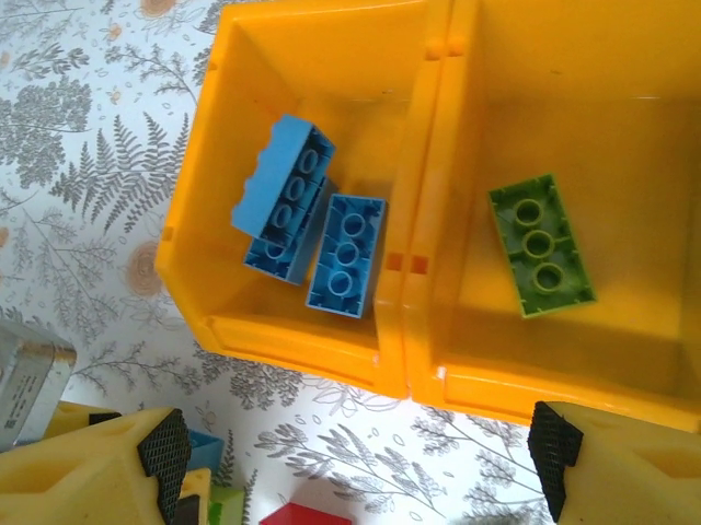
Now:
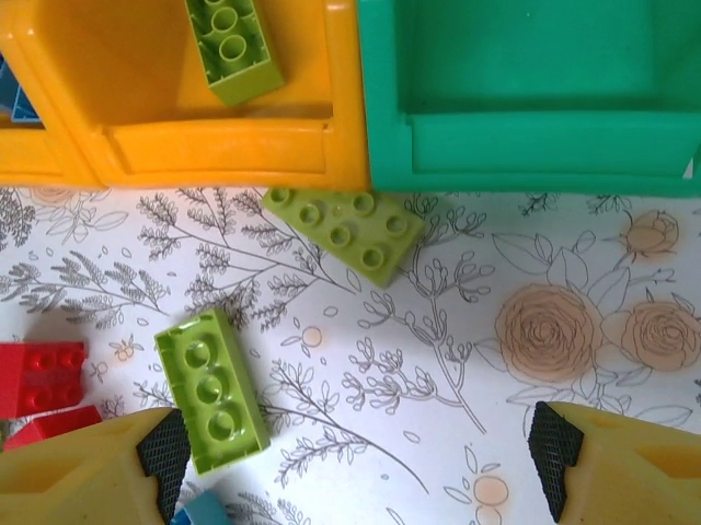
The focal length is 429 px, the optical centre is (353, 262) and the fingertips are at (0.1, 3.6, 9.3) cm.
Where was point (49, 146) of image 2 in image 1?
[373, 362]
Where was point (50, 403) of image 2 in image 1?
out of view
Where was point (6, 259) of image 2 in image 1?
[272, 416]
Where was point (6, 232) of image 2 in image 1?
[272, 389]
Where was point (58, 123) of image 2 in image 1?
[398, 357]
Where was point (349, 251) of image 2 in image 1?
out of view
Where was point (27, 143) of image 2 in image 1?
[350, 355]
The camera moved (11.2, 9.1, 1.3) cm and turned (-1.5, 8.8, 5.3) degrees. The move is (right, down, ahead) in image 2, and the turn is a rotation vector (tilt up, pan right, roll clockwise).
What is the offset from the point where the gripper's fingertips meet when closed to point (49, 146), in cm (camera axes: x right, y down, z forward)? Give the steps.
Same point in image 1: (373, 362)
Lens distortion: small
Without the rotation = (373, 362) rotated by (1.5, -8.8, -5.3) degrees = (316, 351)
Parallax in x = 316 - 49 = 267 px
Pixels from centre = 316 - 353 = -37 px
Depth = (focal length * move right - pixels from centre * move ahead) / parallax = (429 * 11.2 - (-37) * 1.3) / 267 = (4804.8 - (-48.1)) / 267 = 4852.9 / 267 = 18.2 cm
Right of the camera ≈ -13.1 cm
Down from the camera ≈ -5.0 cm
Offset = (right, down, depth) - fingertips = (-13.1, -5.0, 18.2) - (0.1, 3.6, 9.3) = (-13.2, -8.6, 8.9) cm
Between the fingers? no
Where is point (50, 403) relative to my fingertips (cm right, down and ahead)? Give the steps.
Same point in image 1: out of view, so can't triangulate
Depth by eye ≈ 19.0 cm
Right of the camera ≈ -13.6 cm
Down from the camera ≈ 6.3 cm
Offset = (right, down, depth) - fingertips = (-13.6, 6.3, 19.0) - (0.1, 3.6, 9.3) = (-13.7, 2.7, 9.7) cm
Between the fingers? no
